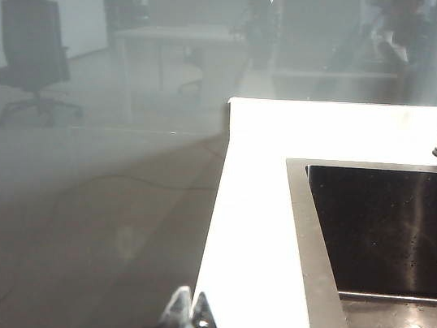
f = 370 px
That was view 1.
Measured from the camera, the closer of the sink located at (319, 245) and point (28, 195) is the sink located at (319, 245).
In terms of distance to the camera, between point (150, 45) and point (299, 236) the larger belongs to point (150, 45).
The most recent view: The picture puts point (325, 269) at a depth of 29.3 centimetres.
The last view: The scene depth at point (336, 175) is 49.8 centimetres.
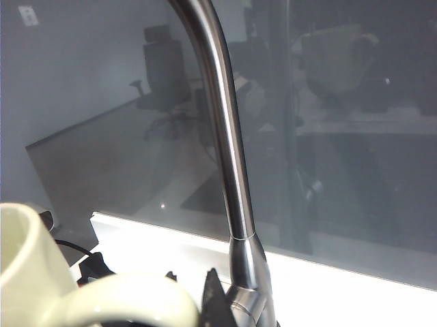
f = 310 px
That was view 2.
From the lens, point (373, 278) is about 32.8 centimetres away.
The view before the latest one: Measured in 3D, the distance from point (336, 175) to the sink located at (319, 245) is 19.8 centimetres.
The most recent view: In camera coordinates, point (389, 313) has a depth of 32.2 centimetres.
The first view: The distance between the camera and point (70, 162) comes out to 69.2 centimetres.
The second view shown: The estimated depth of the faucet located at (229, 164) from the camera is 26.2 centimetres.
